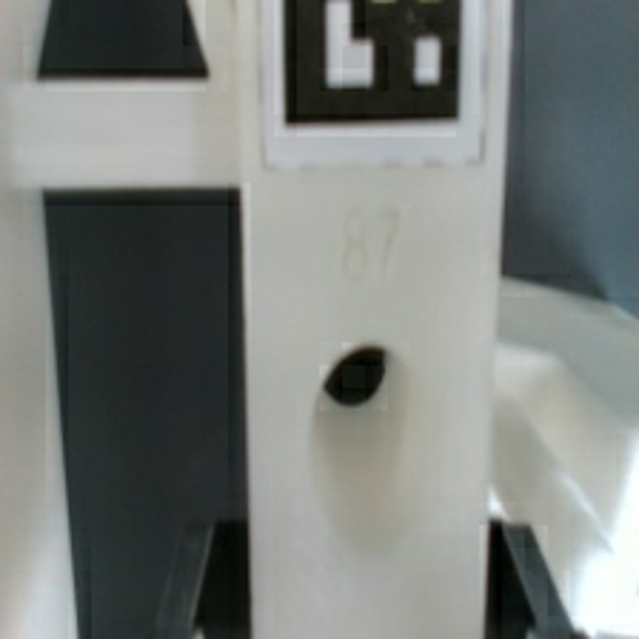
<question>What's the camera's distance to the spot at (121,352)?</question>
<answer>18.5 cm.</answer>
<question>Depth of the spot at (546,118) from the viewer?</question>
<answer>It's about 18.5 cm away.</answer>
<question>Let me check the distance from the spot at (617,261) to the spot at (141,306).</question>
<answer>About 20.3 cm apart.</answer>
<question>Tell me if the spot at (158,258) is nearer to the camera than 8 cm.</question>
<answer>No.</answer>
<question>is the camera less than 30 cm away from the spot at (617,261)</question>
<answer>Yes.</answer>
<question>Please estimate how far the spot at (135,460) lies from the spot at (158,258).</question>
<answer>Around 5.1 cm, point to point.</answer>
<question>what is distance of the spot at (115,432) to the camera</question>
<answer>It's about 19.0 cm away.</answer>
